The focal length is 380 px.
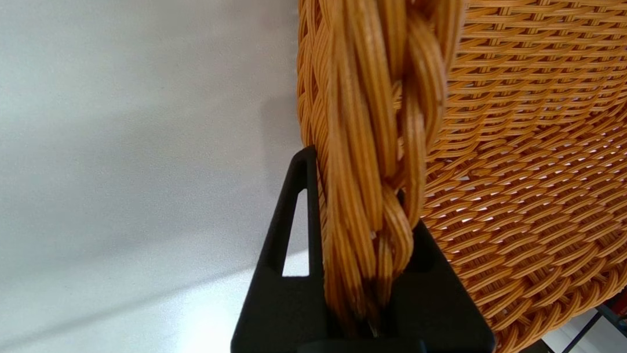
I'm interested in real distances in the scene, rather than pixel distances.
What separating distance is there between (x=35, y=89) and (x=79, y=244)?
0.076m

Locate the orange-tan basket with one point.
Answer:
(544,134)

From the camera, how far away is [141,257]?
0.190 m

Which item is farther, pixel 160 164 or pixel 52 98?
pixel 160 164

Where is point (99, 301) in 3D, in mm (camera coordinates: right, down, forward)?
(-113, 66, 195)

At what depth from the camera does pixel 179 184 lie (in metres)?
0.176

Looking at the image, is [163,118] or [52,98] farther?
[163,118]

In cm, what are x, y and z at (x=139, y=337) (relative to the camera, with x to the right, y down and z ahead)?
(-10.6, 9.7, 22.5)

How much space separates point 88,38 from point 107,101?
0.024 meters

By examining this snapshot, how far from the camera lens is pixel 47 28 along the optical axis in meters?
0.120

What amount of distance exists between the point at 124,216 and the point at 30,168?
43 millimetres

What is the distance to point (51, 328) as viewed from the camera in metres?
0.192

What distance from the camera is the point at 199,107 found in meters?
0.159

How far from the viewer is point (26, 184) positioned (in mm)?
146

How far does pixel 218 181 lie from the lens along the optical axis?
185mm

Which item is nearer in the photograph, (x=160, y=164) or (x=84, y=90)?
(x=84, y=90)

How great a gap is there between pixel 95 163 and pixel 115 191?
0.016 m

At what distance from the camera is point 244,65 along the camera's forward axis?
0.156 meters
